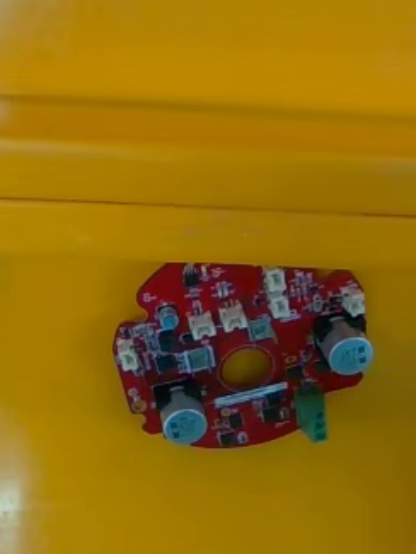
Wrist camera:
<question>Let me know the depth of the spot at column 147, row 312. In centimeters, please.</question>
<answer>24.5 cm</answer>
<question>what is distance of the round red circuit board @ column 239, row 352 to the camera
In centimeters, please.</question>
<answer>25.2 cm</answer>
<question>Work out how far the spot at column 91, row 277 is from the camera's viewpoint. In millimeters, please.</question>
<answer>239 mm</answer>
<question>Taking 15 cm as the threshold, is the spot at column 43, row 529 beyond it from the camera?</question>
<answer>Yes</answer>
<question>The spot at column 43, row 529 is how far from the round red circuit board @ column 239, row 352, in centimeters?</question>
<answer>11.2 cm</answer>
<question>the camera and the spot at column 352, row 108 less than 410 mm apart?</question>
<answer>Yes</answer>
